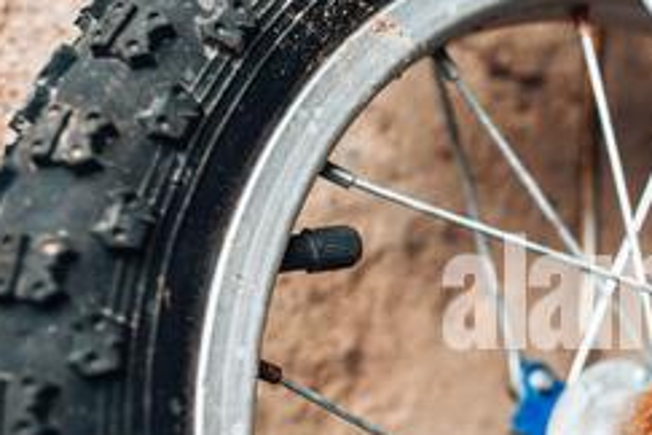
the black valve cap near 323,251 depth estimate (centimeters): 47
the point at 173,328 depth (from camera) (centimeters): 44
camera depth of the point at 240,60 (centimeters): 46
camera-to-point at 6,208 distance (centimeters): 44
